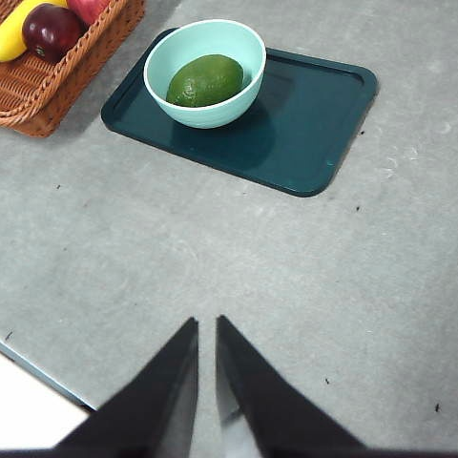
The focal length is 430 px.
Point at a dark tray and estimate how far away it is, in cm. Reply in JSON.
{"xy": [311, 123], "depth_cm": 42.9}
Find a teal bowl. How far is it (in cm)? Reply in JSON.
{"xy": [247, 50], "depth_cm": 43.4}
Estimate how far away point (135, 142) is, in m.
0.466
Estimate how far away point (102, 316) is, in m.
0.376
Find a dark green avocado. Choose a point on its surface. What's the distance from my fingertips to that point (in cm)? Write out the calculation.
Where the fingertips would meet: pixel (208, 331), depth: about 12.3 cm
Dark green avocado: pixel (206, 80), depth: about 41.2 cm
Forward = object depth - fingertip depth = 41.2 - 12.3 = 28.9 cm
Right of the fingertips: about 0.0 cm
Down from the fingertips: about -17.0 cm
Straight-line distance = sqrt(forward^2 + right^2 + down^2) = sqrt(28.9^2 + 0.0^2 + (-17.0)^2) = 33.5 cm
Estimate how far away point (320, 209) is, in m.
0.386
